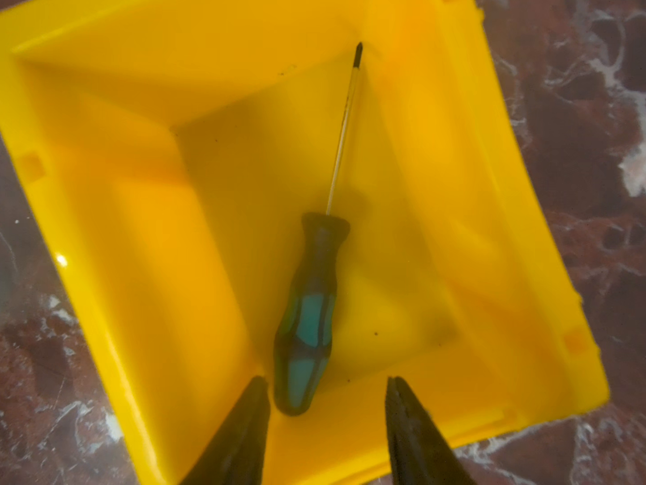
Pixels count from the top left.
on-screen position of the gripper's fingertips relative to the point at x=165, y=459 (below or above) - Above
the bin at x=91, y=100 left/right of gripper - Left
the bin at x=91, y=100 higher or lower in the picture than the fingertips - Higher
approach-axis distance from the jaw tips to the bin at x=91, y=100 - 4.1 centimetres
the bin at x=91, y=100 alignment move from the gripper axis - Left 7.8 centimetres, up 7.6 centimetres
